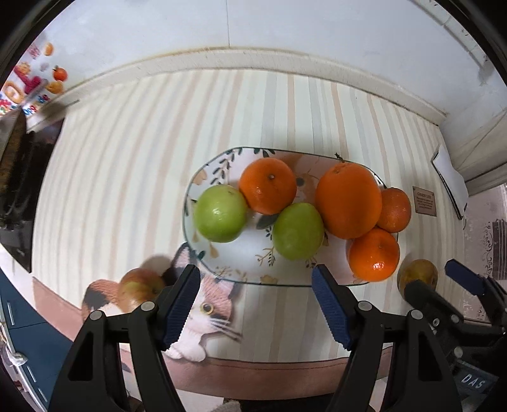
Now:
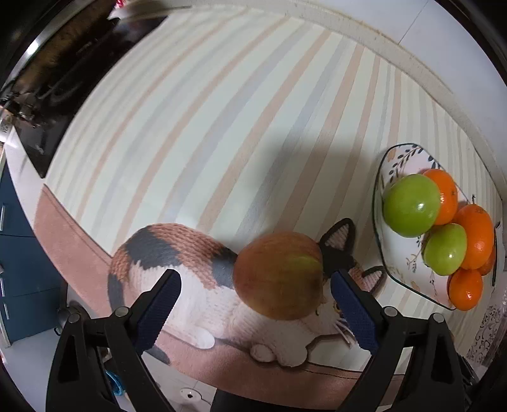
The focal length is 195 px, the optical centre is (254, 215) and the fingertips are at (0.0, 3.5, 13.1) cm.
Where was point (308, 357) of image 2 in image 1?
[206, 352]
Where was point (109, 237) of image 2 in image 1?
[76, 298]
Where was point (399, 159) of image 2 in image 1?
[216, 174]
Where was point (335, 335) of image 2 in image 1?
[217, 333]
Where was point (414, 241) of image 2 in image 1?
[262, 236]
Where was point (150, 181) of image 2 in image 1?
[82, 258]
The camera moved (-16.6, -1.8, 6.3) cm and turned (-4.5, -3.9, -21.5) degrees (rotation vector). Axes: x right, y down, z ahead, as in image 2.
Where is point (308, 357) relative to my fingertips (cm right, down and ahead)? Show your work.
In image 1: (206, 352)
Lens distortion: too large to triangulate
Depth ~ 16.0 cm
Right of the camera ~ 5.7 cm
Down from the camera ~ 15.1 cm
Offset = (right, down, depth) - fingertips = (5.7, 15.1, 16.0) - (0.0, 3.5, 13.1) = (5.7, 11.6, 2.9) cm
Is that point where the fingertips would close? no
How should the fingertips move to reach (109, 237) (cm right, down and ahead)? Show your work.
In image 1: (76, 298)
Lens distortion: too large to triangulate
Depth ~ 17.0 cm
Right of the camera ~ -16.0 cm
Down from the camera ~ 2.5 cm
Offset = (right, down, depth) - fingertips = (-16.0, 2.5, 17.0) - (0.0, 3.5, 13.1) = (-16.0, -1.0, 3.9) cm
Is that point where the fingertips would close? no
